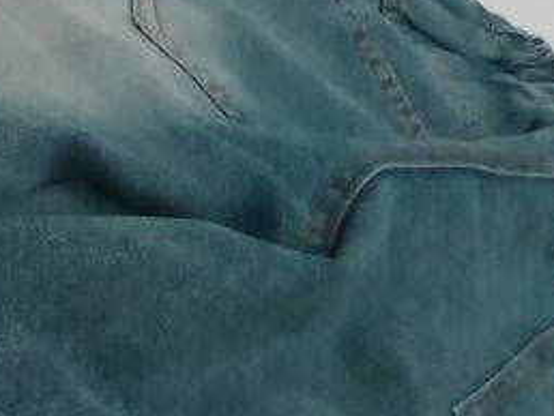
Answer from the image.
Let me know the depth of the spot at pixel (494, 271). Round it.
About 41 cm
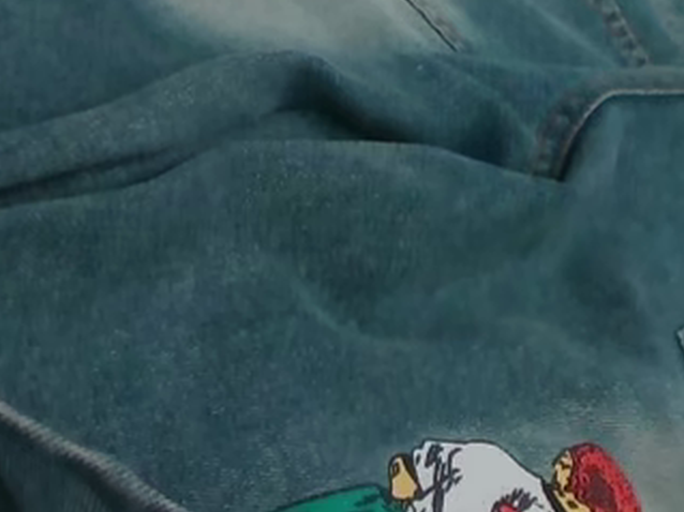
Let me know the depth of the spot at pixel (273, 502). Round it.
About 23 cm
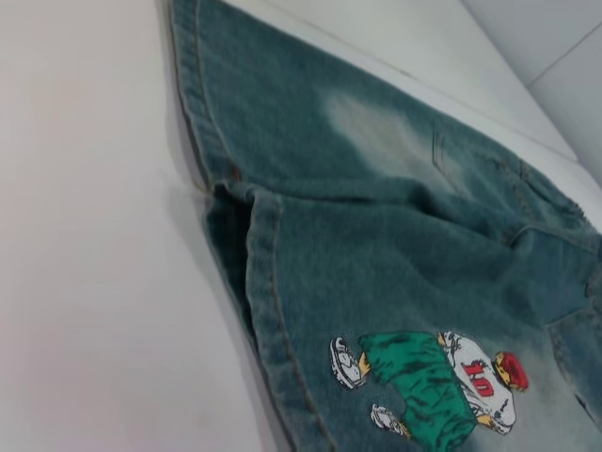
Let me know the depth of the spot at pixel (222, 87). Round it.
About 31 cm
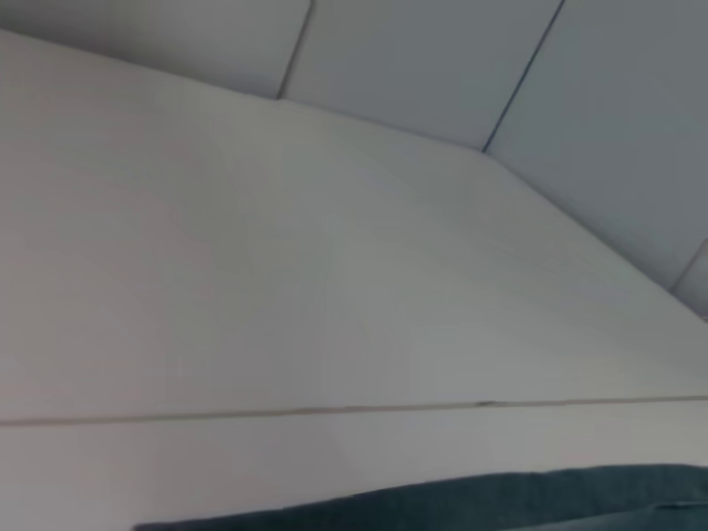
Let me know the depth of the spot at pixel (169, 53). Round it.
About 76 cm
